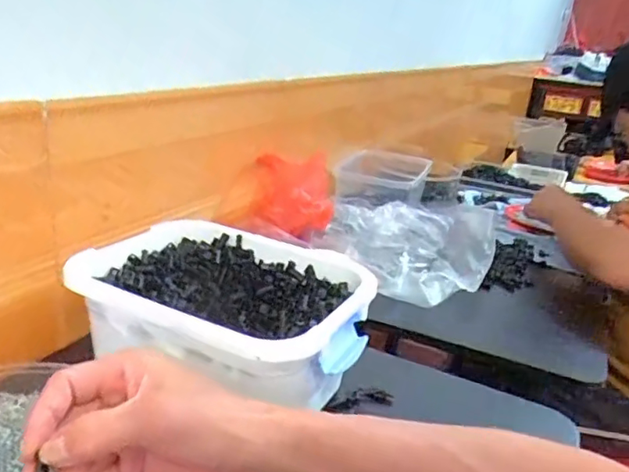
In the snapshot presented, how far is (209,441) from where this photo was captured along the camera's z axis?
31.2 centimetres

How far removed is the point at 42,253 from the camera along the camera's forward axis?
0.551m

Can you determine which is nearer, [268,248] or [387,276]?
[268,248]

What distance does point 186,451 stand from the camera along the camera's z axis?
1.007 ft

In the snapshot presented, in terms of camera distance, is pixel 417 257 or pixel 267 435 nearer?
pixel 267 435

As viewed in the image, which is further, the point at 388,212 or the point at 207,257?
the point at 388,212

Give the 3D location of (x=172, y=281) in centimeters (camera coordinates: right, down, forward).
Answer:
(-14.3, 4.6, 56.6)

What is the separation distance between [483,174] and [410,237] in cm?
100.2

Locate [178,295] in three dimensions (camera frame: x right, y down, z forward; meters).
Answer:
(-0.135, 0.059, 0.559)

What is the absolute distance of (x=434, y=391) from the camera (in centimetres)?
58.4

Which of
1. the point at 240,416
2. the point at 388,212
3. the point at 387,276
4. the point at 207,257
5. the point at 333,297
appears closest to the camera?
the point at 240,416

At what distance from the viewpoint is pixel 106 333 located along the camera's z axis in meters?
0.500

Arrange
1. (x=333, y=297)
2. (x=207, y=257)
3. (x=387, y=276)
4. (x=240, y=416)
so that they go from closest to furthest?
(x=240, y=416)
(x=333, y=297)
(x=207, y=257)
(x=387, y=276)

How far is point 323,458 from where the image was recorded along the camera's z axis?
1.111 feet

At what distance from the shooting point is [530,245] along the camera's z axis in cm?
102.2

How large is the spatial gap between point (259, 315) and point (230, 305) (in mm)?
33

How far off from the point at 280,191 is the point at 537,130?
2.063 metres

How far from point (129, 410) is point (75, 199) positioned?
1.113ft

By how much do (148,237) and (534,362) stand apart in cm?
61.7

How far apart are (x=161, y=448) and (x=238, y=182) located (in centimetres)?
55.4

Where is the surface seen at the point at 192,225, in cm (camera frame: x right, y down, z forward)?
(-13.5, -1.2, 62.5)

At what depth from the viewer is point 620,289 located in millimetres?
815

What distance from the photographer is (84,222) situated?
0.594m
